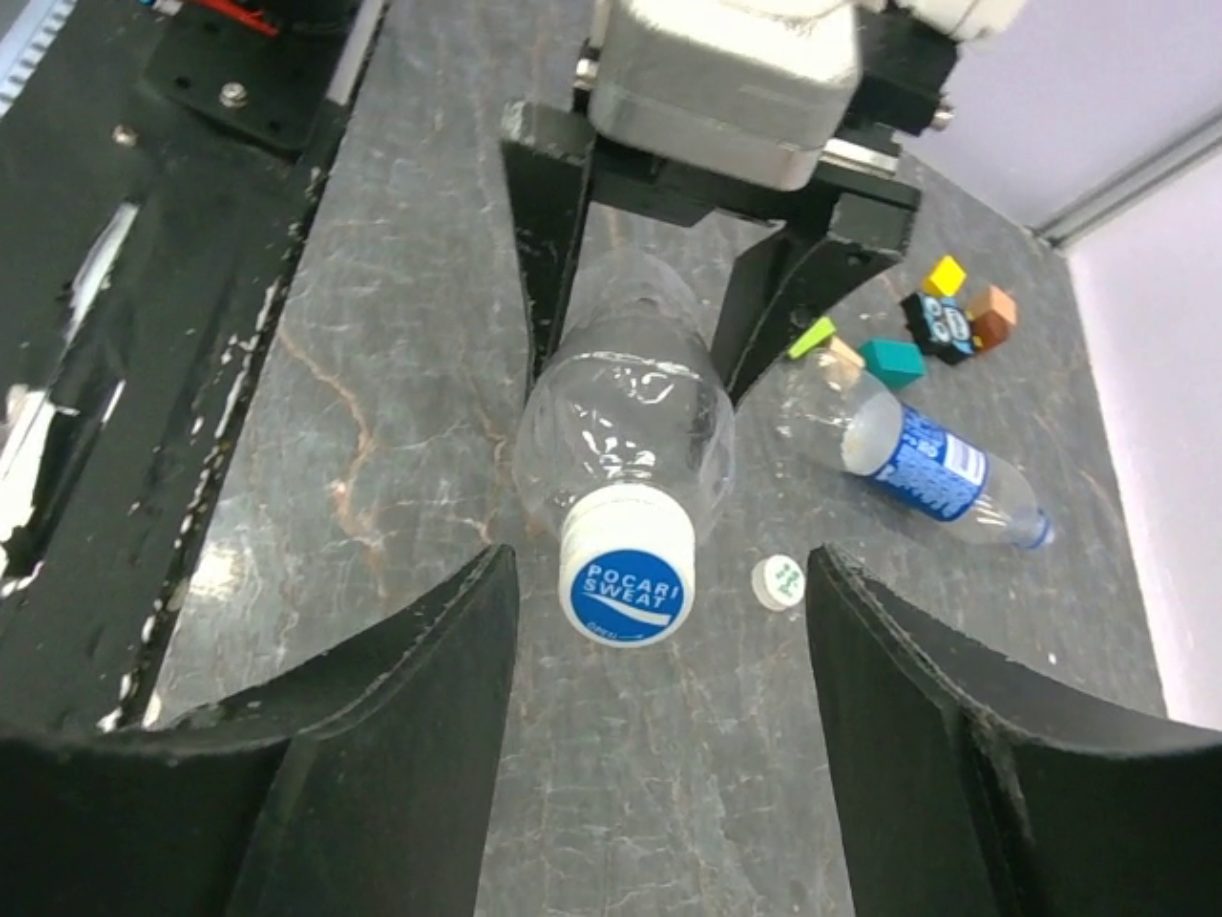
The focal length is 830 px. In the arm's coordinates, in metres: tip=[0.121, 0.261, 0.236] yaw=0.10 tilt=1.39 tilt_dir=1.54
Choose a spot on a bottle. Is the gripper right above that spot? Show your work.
Bottle: pixel (625, 457)
Spot straight below the gripper: (582, 595)
Offset right in the image ≈ 0.015 m
Offset up in the image ≈ 0.040 m
Image right, in the arm's axes = (cos(yaw), sin(yaw)) = (cos(0.10), sin(0.10)) = (0.995, 0.100)
Image up, in the arm's axes = (-sin(yaw), cos(yaw)) = (-0.100, 0.995)
Move = offset right * image right + offset up * image up = 0.015 * (0.995, 0.100) + 0.040 * (-0.100, 0.995) = (0.011, 0.041) m
Target = tip + move = (0.121, 0.261) + (0.011, 0.041) = (0.132, 0.302) m
Distance to move = sqrt(0.011^2 + 0.041^2) = 0.042 m
Lined up (within 0.02 m)? 0.042 >= 0.02, so no
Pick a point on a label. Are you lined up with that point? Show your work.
Label: pixel (934, 472)
Spot straight below the gripper: (582, 595)
Offset right in the image ≈ 0.319 m
Offset up in the image ≈ 0.172 m
Image right, in the arm's axes = (cos(yaw), sin(yaw)) = (cos(0.10), sin(0.10)) = (0.995, 0.100)
Image up, in the arm's axes = (-sin(yaw), cos(yaw)) = (-0.100, 0.995)
Move = offset right * image right + offset up * image up = 0.319 * (0.995, 0.100) + 0.172 * (-0.100, 0.995) = (0.300, 0.203) m
Target = tip + move = (0.121, 0.261) + (0.300, 0.203) = (0.421, 0.464) m
Distance to move = sqrt(0.300^2 + 0.203^2) = 0.362 m
Lined up (within 0.02 m)? 0.362 >= 0.02, so no
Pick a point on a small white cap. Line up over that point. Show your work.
Small white cap: pixel (778, 574)
Spot straight below the gripper: (582, 595)
Offset right in the image ≈ 0.221 m
Offset up in the image ≈ 0.098 m
Image right, in the arm's axes = (cos(yaw), sin(yaw)) = (cos(0.10), sin(0.10)) = (0.995, 0.100)
Image up, in the arm's axes = (-sin(yaw), cos(yaw)) = (-0.100, 0.995)
Move = offset right * image right + offset up * image up = 0.221 * (0.995, 0.100) + 0.098 * (-0.100, 0.995) = (0.210, 0.120) m
Target = tip + move = (0.121, 0.261) + (0.210, 0.120) = (0.331, 0.381) m
Distance to move = sqrt(0.210^2 + 0.120^2) = 0.242 m
Already lined up (within 0.02 m)? 0.242 >= 0.02, so no
